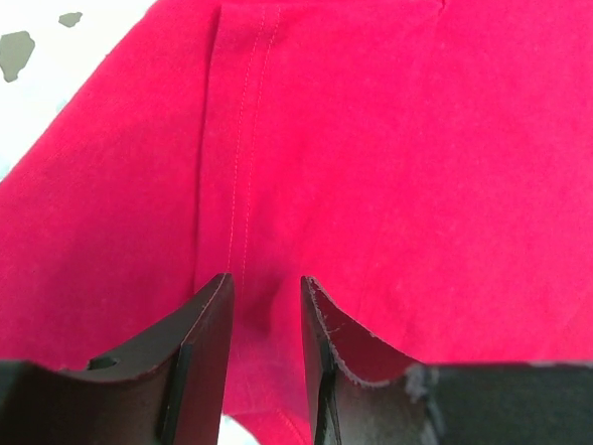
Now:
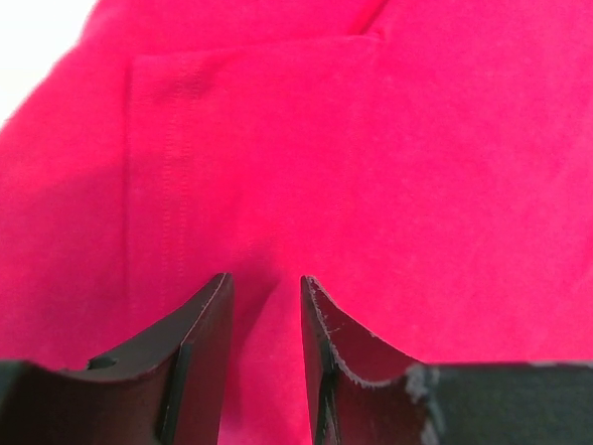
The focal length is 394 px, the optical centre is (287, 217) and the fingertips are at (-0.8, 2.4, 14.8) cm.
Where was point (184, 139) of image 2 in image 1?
[257, 87]
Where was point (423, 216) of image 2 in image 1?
[464, 182]
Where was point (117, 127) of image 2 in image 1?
[200, 70]
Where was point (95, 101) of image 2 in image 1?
[183, 41]
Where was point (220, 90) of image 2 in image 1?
[294, 43]
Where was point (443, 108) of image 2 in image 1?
[493, 77]
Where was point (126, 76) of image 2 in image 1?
[212, 21]
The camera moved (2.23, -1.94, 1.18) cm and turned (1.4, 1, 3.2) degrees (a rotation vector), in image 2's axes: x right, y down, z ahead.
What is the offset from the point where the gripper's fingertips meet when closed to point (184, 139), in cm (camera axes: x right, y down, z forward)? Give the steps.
In image 1: (257, 87)
Lens distortion: small
Corrected for the turn = (257, 87) rotated by (-1.4, -1, -3.2) degrees = (243, 99)
Shift in x = 243 − 184 = 59 px
Pixels from centre = 243 − 287 = -44 px
Depth = (focal length × move right − pixels from centre × move ahead) / shift = (394 × 2.23 − (-44) × 1.18) / 59 = (878.62 − (-51.92)) / 59 = 930.54 / 59 = 15.8 cm
Right of the camera = (x − centre x) × depth / focal length = (184 − 287) × 15.8 / 394 = -4.1 cm
Down from the camera = (y − centre y) × depth / focal length = (139 − 217) × 15.8 / 394 = -3.1 cm
Offset = (right, down, depth) − fingertips = (-4.1, -3.1, 15.8) − (-0.8, 2.4, 14.8) = (-3.3, -5.5, 1.0) cm
Would closing now pinch that exact spot? no
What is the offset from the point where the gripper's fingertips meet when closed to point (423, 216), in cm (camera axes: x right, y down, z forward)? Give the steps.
In image 1: (464, 182)
Lens distortion: small
Corrected for the turn = (464, 182) rotated by (-1.4, -1, -3.2) degrees = (453, 182)
Shift in y = 182 − 216 = -34 px
Pixels from centre = 182 − 217 = -35 px
Depth = (focal length × move down − pixels from centre × move ahead) / shift = (394 × (-1.94) − (-35) × 1.18) / (-34) = (-764.36 − (-41.3)) / (-34) = -723.06 / (-34) = 21.3 cm
Right of the camera = (x − centre x) × depth / focal length = (423 − 287) × 21.3 / 394 = 7.4 cm
Down from the camera = (y − centre y) × depth / focal length = (216 − 217) × 21.3 / 394 = -0.1 cm
Offset = (right, down, depth) − fingertips = (7.4, -0.1, 21.3) − (-0.8, 2.4, 14.8) = (8.2, -2.5, 6.5) cm
Would closing now pinch that exact spot? no
